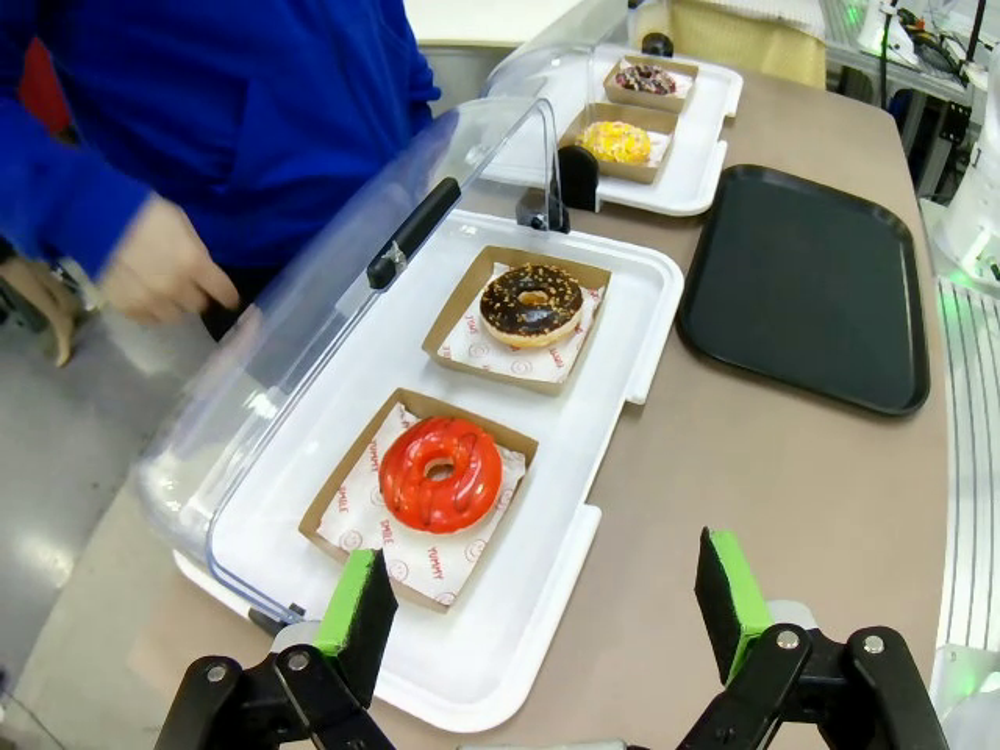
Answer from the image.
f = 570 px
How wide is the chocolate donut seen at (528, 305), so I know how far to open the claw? 3.6 in.
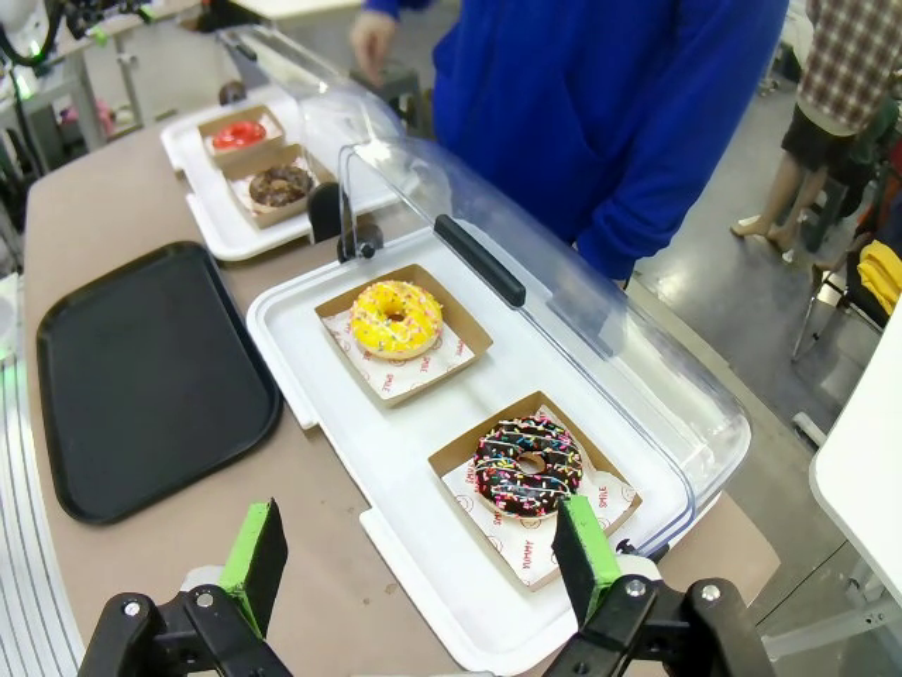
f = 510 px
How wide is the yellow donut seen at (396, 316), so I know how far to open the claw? 3.6 in.
